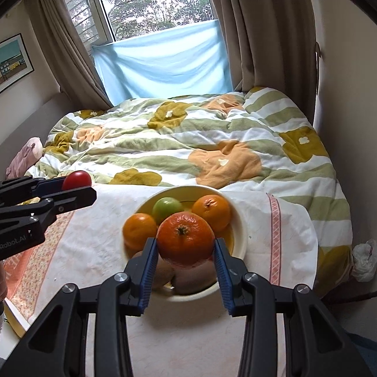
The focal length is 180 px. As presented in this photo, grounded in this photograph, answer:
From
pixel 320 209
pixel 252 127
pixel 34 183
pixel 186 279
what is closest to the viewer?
pixel 34 183

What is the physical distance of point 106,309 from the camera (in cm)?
5.1

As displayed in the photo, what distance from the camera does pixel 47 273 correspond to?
27.4 centimetres

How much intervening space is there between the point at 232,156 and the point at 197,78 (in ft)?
3.085

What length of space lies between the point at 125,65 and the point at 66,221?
56.23 inches

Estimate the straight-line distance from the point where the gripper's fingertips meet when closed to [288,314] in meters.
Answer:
0.086

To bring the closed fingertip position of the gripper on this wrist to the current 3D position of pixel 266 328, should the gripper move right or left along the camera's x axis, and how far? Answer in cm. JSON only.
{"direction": "right", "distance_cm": 3.0}

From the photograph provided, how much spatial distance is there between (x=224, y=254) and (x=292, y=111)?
35.41 inches

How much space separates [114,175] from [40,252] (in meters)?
0.480

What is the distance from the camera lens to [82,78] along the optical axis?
1103mm

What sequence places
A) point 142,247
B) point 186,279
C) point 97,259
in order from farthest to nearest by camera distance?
point 97,259 > point 142,247 > point 186,279

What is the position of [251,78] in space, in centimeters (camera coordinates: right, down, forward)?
(37.8, -66.9, 87.1)

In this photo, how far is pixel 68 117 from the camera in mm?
1122

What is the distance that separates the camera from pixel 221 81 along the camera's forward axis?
3.873 ft

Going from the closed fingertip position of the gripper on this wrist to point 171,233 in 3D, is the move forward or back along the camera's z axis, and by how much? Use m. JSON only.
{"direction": "back", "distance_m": 0.024}

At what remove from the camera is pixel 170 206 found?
0.269 metres

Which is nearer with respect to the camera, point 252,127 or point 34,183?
point 34,183

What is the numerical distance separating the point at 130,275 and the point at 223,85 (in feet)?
4.711

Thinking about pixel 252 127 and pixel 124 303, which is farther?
pixel 252 127

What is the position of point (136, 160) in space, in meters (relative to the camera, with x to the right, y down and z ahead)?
(-0.230, -0.125, 0.765)

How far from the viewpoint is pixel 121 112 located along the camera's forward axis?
117.0 cm

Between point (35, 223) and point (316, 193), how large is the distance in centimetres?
59.7

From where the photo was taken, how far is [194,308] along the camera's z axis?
208 millimetres

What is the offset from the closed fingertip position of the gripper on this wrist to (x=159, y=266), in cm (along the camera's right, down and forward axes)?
(-3.3, 5.0, 7.2)

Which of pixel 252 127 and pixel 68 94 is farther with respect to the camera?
pixel 68 94

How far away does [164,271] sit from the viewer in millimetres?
197

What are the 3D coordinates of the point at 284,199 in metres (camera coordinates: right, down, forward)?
(0.285, 0.028, 0.474)
